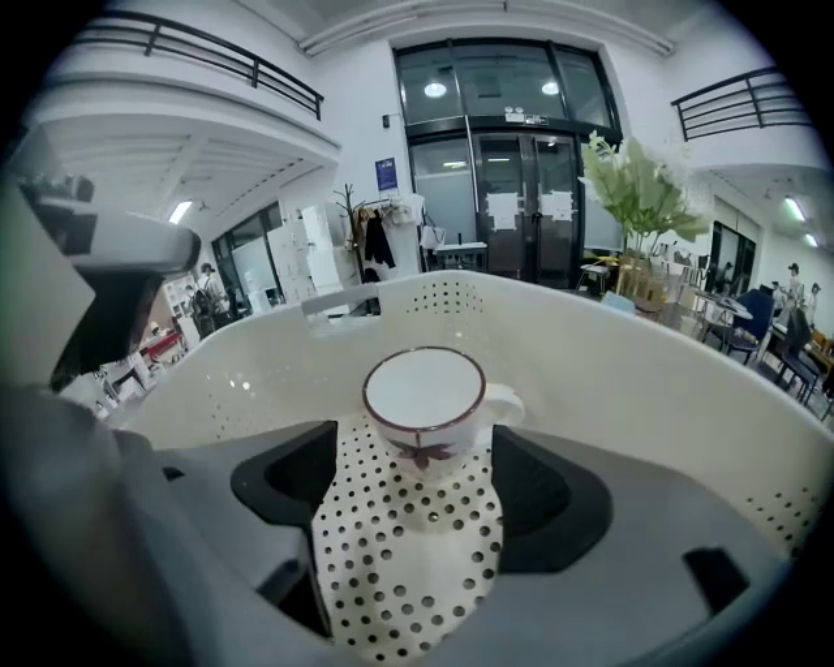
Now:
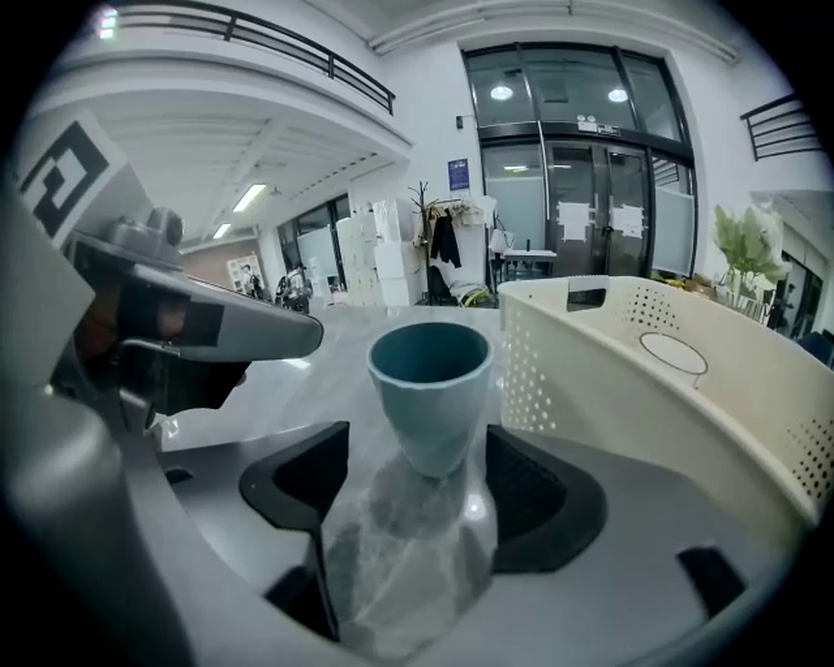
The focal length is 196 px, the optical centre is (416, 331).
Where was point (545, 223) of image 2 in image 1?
[475, 215]
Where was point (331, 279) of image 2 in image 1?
[270, 292]
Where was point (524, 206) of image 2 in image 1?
[453, 201]
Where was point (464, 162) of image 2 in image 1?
[391, 161]
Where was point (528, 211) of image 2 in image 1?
[458, 205]
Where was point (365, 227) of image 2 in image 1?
[296, 235]
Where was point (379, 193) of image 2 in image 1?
[309, 199]
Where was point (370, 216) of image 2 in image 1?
[300, 224]
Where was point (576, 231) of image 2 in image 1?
[506, 220]
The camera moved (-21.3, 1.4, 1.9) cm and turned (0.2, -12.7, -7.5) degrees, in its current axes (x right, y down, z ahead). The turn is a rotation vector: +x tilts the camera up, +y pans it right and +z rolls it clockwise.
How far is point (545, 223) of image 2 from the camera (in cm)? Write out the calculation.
Match in image 1: (475, 215)
Lens distortion: too large to triangulate
Estimated depth: about 234.6 cm
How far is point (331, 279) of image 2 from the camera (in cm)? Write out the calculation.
Match in image 1: (270, 292)
Lens distortion: too large to triangulate
Estimated depth: about 475.5 cm
